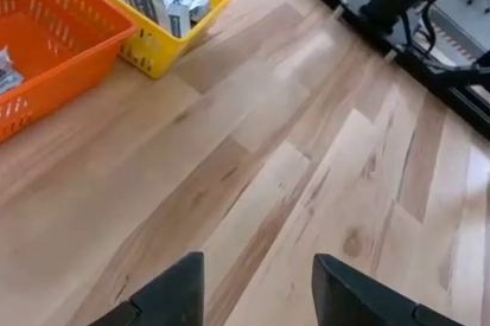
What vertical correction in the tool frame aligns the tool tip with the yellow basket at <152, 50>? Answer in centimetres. up by 6.9 centimeters
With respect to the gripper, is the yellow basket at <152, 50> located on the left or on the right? left
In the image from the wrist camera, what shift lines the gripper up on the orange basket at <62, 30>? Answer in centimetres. left by 14.2 centimeters, then up by 8.5 centimeters
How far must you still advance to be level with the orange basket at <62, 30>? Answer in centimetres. 24.6 centimeters
